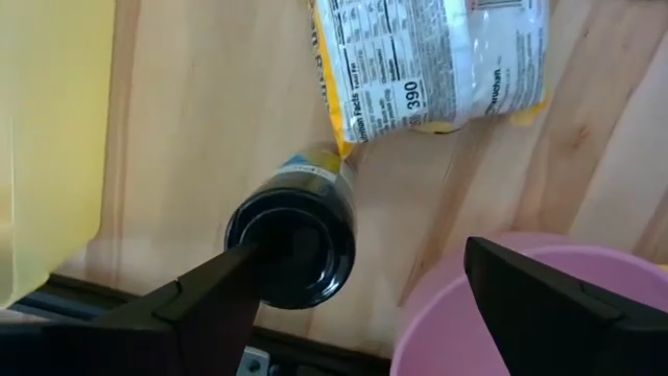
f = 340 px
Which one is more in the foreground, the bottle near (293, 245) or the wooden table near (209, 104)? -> The bottle.
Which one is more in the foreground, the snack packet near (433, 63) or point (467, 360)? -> The snack packet near (433, 63).
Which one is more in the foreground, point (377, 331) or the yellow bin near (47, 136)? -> The yellow bin near (47, 136).
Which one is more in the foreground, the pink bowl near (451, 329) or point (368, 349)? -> The pink bowl near (451, 329).
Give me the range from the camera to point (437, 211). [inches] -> 8.3 inches.
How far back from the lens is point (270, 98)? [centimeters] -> 19.9 centimeters.
